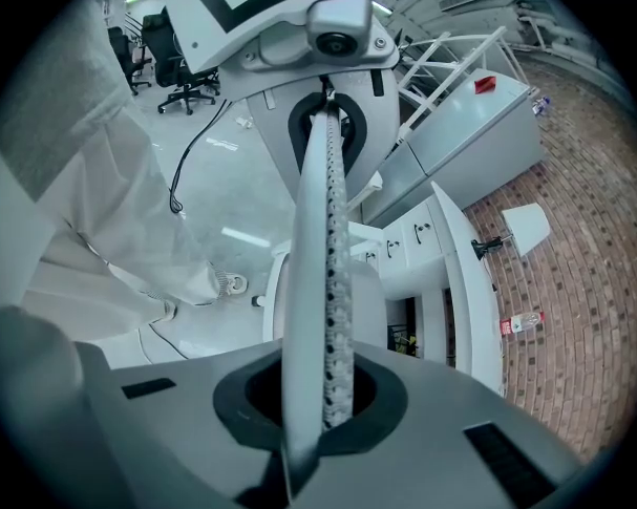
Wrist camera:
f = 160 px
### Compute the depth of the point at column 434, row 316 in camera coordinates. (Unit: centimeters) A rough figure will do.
Close to 83 centimeters.

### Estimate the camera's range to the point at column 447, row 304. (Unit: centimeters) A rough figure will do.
It's 89 centimeters away.

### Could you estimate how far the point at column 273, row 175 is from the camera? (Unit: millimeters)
1134 millimeters or so.

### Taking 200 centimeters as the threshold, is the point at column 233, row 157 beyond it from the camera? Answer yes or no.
No

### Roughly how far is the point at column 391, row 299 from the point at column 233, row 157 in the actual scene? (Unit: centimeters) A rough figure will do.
It comes to 172 centimeters.

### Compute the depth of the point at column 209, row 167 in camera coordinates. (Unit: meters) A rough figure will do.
Its depth is about 0.93 meters.

